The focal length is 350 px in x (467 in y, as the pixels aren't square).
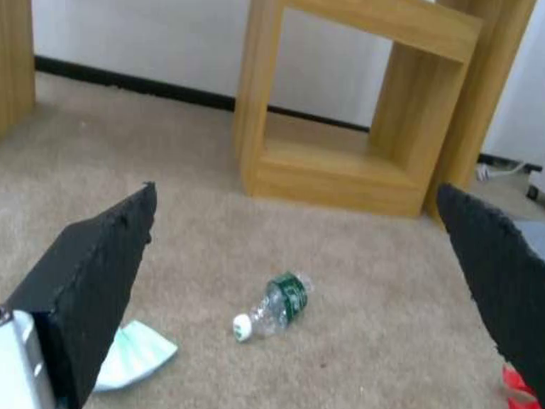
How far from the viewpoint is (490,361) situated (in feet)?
2.266

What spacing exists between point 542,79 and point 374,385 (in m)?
1.826

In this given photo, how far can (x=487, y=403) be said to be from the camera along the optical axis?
1.990 ft

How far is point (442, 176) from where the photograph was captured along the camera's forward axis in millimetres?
1117

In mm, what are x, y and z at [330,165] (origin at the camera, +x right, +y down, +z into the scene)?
(172, -90, 1028)

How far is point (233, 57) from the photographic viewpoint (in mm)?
1424

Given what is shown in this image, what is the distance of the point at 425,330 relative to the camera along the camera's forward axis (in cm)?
71.7

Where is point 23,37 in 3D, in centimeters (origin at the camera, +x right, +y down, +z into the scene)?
(-71.5, -35.8, 97.2)

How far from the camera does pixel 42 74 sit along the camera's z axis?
1.283 metres

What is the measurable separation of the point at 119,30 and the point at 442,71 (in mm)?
1145

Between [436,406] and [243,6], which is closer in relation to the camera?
[436,406]

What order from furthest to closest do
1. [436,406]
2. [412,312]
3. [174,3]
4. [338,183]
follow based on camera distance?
1. [174,3]
2. [338,183]
3. [412,312]
4. [436,406]

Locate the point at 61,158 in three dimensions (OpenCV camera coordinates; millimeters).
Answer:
(-544, -89, 881)

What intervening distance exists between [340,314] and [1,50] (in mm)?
952

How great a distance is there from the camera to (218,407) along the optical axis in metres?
0.485

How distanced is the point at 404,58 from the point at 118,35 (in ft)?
3.487

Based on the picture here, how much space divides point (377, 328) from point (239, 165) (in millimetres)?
577

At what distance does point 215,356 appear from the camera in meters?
0.547

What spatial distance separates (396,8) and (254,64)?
0.392 metres

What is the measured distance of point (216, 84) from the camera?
1.445m

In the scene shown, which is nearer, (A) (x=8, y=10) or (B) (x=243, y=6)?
(A) (x=8, y=10)

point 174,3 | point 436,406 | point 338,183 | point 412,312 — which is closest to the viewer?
point 436,406
